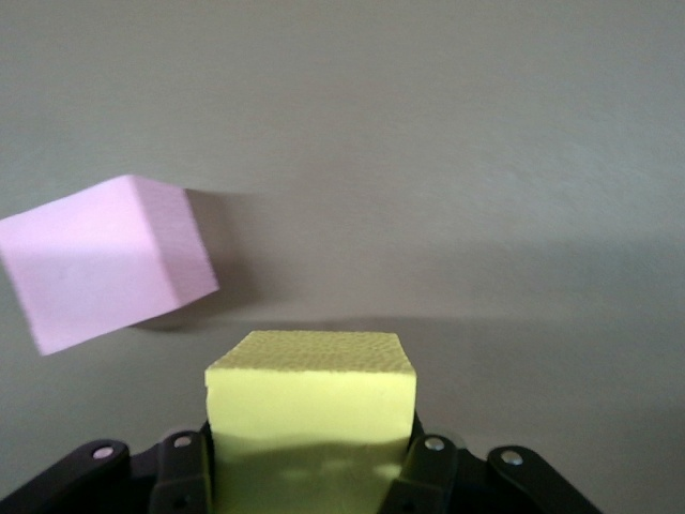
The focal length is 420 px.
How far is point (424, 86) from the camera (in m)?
0.222
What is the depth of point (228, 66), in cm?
22.2
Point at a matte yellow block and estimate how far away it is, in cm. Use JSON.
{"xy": [310, 409], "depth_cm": 11.3}
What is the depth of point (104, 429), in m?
0.238
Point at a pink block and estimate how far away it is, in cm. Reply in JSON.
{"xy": [108, 257], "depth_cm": 17.3}
